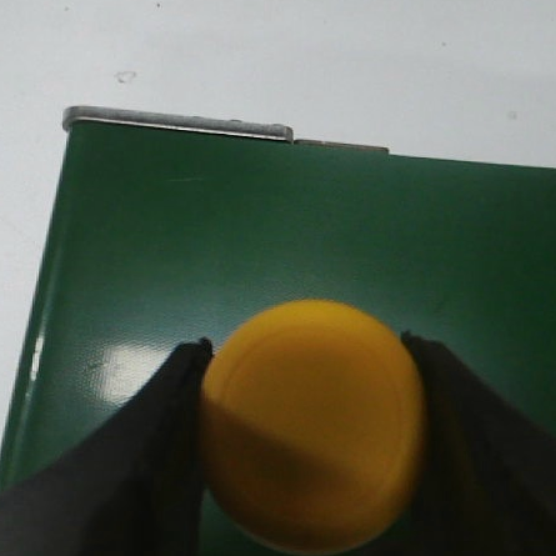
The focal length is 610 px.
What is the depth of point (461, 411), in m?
0.093
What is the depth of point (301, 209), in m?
0.203
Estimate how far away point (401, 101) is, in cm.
28.8
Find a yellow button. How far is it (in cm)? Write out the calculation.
Location: (312, 407)
Opposite edges: (200, 427), (425, 427)
Size in pixels = 425 - 200 = 225 px
Actual size ≈ 3.9 cm
Distance from the camera = focal length · actual size / size in pixels = 610 · 3.9 / 225 = 10.6 cm
